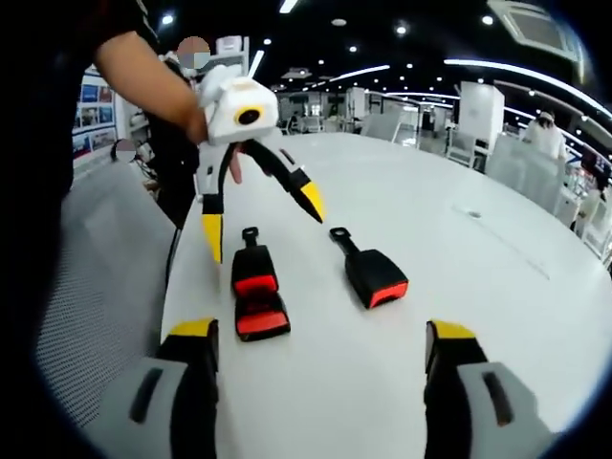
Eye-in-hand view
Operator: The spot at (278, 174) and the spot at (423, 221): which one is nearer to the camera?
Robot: The spot at (278, 174).
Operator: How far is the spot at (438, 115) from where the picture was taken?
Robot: About 438.7 centimeters.
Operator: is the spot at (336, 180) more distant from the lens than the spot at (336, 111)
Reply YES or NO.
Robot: NO.
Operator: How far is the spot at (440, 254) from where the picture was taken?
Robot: About 26.3 centimeters.
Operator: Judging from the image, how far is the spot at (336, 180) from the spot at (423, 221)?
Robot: About 26.4 centimeters.
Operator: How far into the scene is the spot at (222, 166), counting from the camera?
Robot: About 19.9 centimeters.
